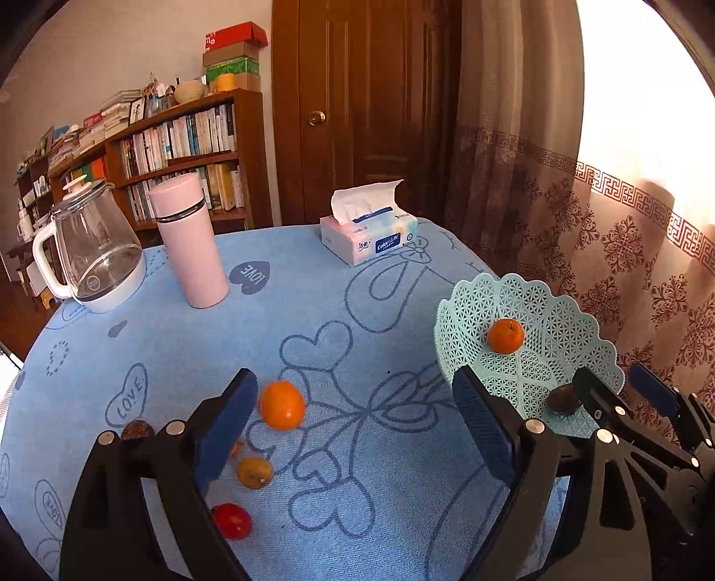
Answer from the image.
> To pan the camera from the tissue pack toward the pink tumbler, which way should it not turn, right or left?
Right
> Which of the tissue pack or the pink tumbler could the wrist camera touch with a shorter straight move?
The pink tumbler
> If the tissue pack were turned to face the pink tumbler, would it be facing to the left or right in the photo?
Left
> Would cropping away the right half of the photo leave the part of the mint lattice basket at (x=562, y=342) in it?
No
